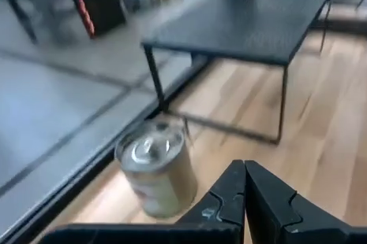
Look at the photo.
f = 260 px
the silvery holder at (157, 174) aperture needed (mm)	70
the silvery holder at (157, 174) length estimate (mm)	117
